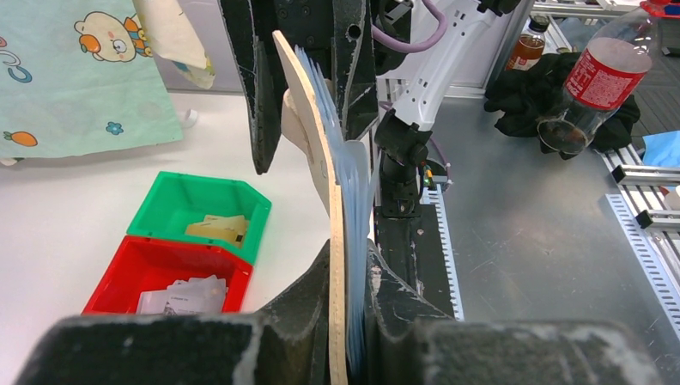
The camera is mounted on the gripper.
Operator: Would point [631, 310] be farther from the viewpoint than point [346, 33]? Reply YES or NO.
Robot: YES
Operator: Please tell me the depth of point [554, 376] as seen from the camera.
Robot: 0.031 metres
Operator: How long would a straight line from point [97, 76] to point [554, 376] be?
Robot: 0.678 metres
